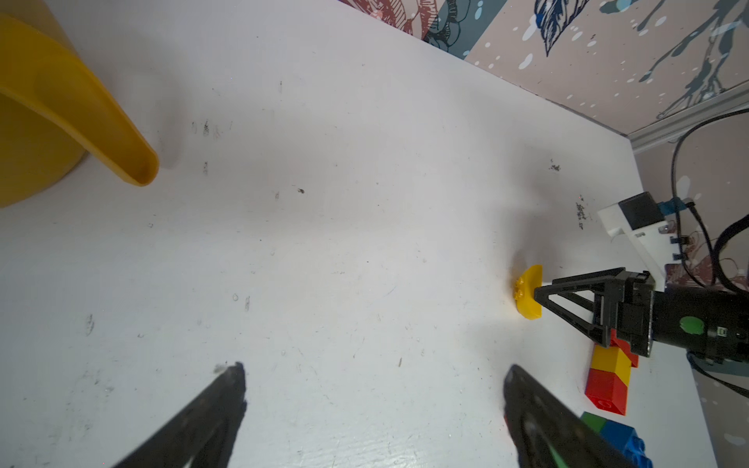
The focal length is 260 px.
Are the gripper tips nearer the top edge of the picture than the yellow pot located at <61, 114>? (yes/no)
No
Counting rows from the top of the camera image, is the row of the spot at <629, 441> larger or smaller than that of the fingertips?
Larger
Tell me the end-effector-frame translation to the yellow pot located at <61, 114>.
142 millimetres left; 78 millimetres up; 67 millimetres forward
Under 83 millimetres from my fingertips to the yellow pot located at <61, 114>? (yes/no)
No
